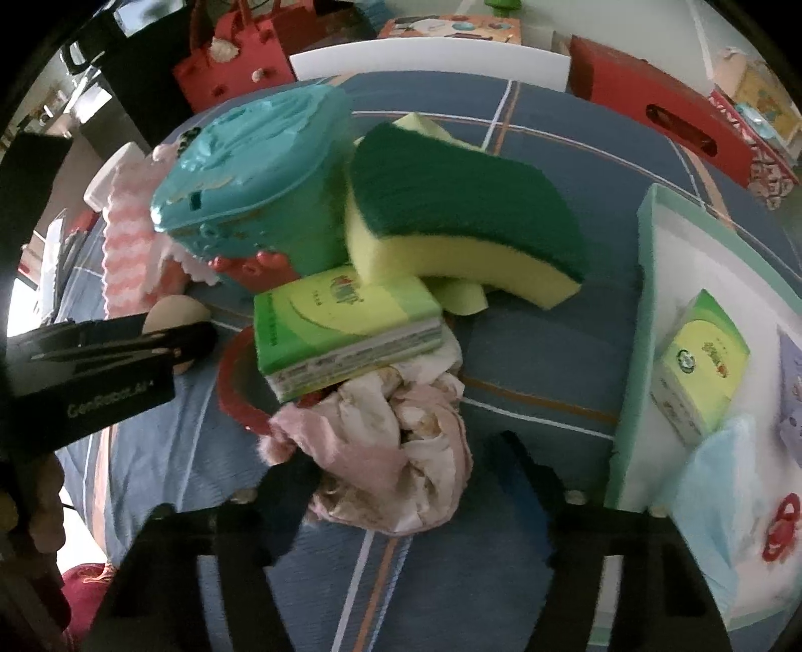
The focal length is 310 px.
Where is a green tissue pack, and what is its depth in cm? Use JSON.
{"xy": [346, 326], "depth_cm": 9.7}
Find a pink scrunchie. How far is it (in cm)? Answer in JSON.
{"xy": [384, 450], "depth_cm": 9.5}
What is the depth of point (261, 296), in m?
0.112
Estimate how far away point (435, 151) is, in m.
0.102
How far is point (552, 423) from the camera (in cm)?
11.5
